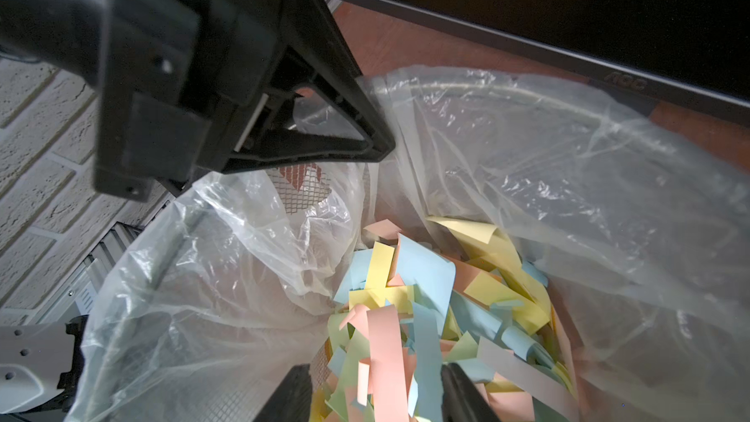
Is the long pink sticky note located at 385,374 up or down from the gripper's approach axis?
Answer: down
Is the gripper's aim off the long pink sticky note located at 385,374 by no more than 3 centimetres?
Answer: no
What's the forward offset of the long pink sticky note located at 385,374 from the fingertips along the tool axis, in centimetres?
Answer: approx. 4.6 centimetres
